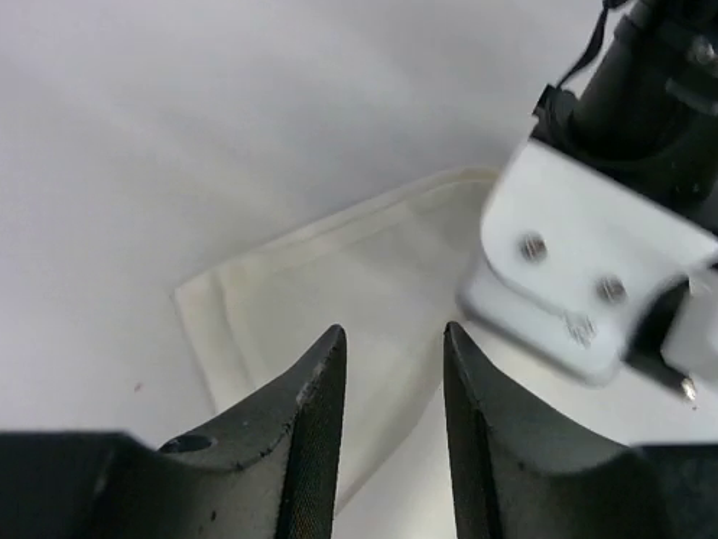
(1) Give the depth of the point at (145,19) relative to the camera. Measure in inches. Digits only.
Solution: 12.1
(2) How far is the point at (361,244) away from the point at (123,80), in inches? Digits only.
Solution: 5.8
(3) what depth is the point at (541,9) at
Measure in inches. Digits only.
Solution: 14.1
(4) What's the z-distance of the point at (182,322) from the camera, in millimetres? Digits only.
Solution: 267
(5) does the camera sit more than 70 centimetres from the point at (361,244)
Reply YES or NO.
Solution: NO.
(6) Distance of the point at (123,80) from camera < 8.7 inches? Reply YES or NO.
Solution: NO.
